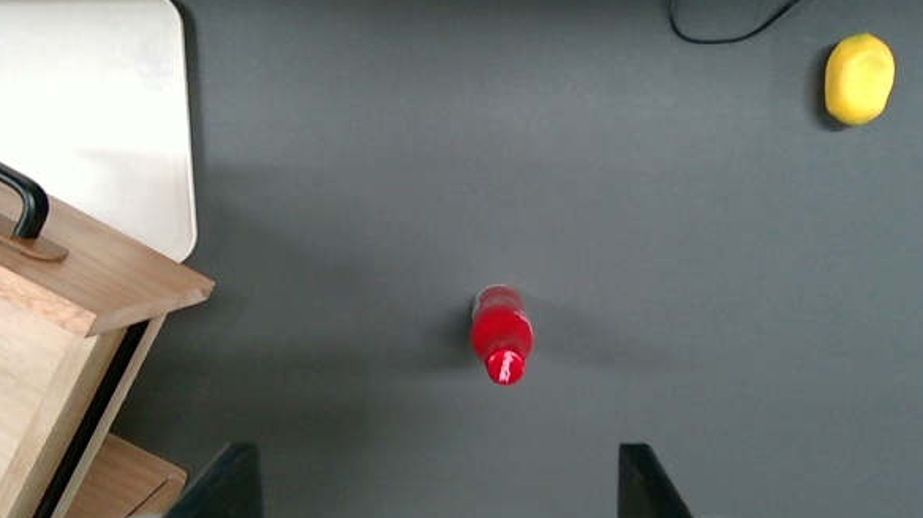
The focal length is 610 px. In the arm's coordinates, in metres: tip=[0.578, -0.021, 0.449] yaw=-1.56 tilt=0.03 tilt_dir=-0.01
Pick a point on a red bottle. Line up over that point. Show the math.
Red bottle: at (500, 332)
Spot straight below the gripper: (464, 254)
Offset right in the image: about 0.030 m
Offset up in the image: about -0.045 m
Image right, in the arm's axes = (cos(yaw), sin(yaw)) = (cos(-1.56), sin(-1.56)) = (0.011, -1.000)
Image up, in the arm's axes = (-sin(yaw), cos(yaw)) = (1.000, 0.011)
Move = offset right * image right + offset up * image up = 0.030 * (0.011, -1.000) + (-0.045) * (1.000, 0.011) = (-0.045, -0.030) m
Goal = tip + move = (0.578, -0.021) + (-0.045, -0.030) = (0.533, -0.051) m
Length of the move = sqrt((-0.045)^2 + (-0.030)^2) = 0.054 m
Lined up to begin with (within 0.02 m)? 0.054 >= 0.02, so no
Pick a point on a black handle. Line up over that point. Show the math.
Black handle: at (32, 198)
Spot straight below the gripper: (464, 254)
Offset right in the image: about -0.241 m
Offset up in the image: about 0.069 m
Image right, in the arm's axes = (cos(yaw), sin(yaw)) = (cos(-1.56), sin(-1.56)) = (0.011, -1.000)
Image up, in the arm's axes = (-sin(yaw), cos(yaw)) = (1.000, 0.011)
Move = offset right * image right + offset up * image up = -0.241 * (0.011, -1.000) + 0.069 * (1.000, 0.011) = (0.066, 0.242) m
Goal = tip + move = (0.578, -0.021) + (0.066, 0.242) = (0.644, 0.221) m
Length of the move = sqrt(0.066^2 + 0.242^2) = 0.251 m
Lined up to begin with (within 0.02 m)? 0.251 >= 0.02, so no
